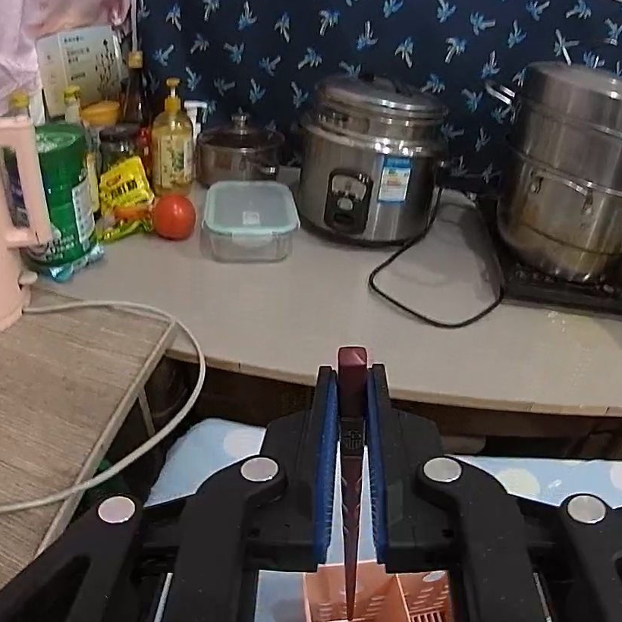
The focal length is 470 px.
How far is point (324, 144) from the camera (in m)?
0.733
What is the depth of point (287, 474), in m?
0.080
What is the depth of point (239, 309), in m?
0.617
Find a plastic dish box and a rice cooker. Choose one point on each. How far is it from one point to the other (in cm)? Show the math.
Plastic dish box: at (250, 221), depth ≈ 70.0 cm
Rice cooker: at (372, 136), depth ≈ 71.2 cm
Offset in the image plane ≈ 23.1 cm
Depth offset = 71.2 - 70.0 = 1.2 cm
Straight-line distance = sqrt(offset in the image plane^2 + depth offset^2) = sqrt(23.1^2 + 1.2^2) = 23.1 cm
